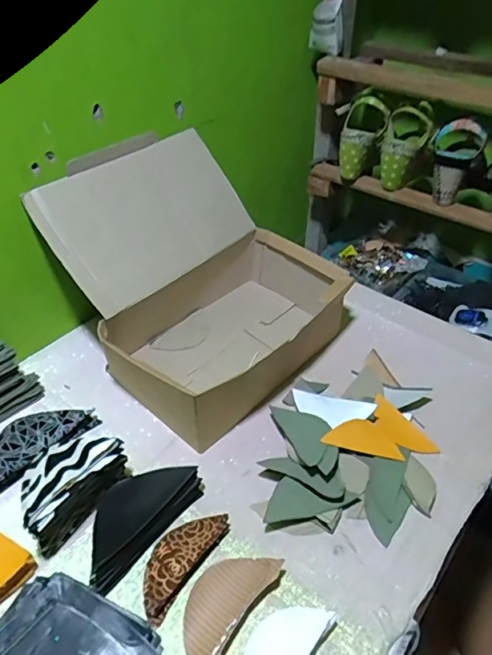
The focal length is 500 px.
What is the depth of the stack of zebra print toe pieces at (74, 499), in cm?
55.1
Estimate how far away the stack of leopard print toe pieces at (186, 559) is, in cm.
52.4
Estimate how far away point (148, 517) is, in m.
0.532
